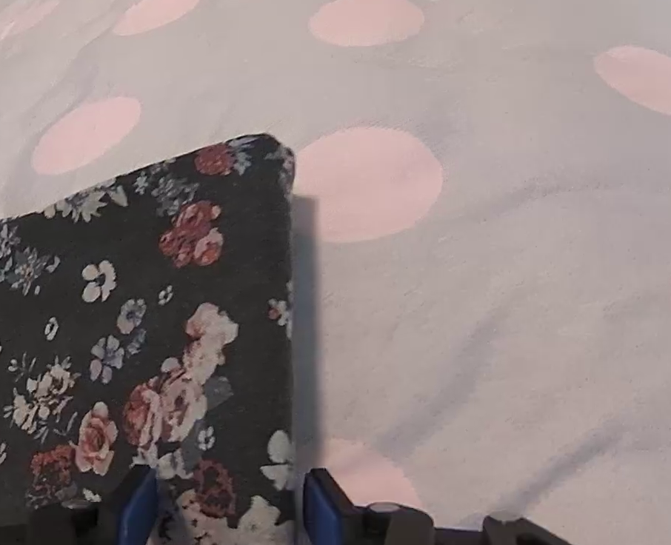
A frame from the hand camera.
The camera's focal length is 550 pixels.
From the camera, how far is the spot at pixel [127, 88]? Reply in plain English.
About 31.5 centimeters from the camera.
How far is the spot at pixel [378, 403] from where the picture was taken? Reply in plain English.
About 17.9 centimeters from the camera.
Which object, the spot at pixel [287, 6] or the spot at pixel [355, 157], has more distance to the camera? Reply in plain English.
The spot at pixel [287, 6].
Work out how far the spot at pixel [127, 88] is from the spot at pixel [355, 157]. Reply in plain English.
Close to 16.4 centimeters.
